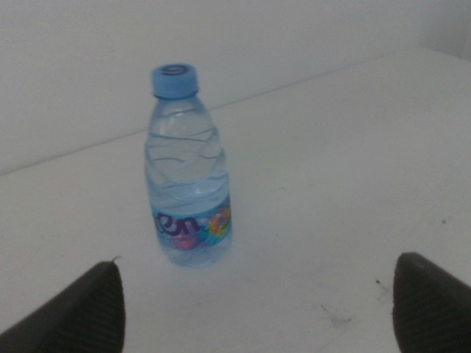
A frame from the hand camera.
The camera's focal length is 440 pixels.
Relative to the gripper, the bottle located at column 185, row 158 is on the left.
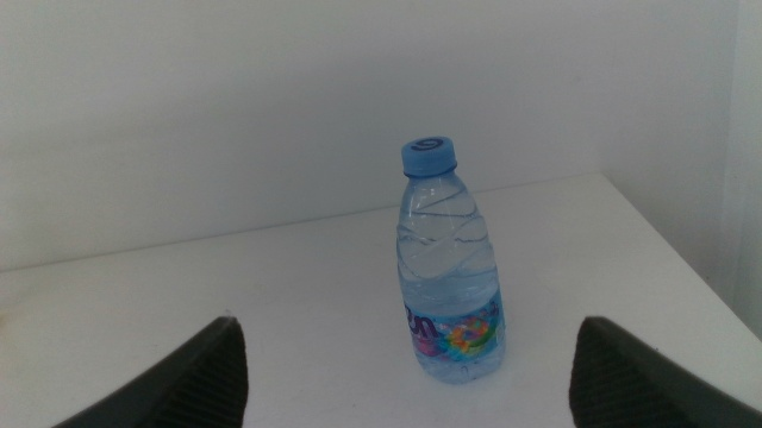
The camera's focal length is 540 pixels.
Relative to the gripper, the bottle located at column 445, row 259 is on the right.
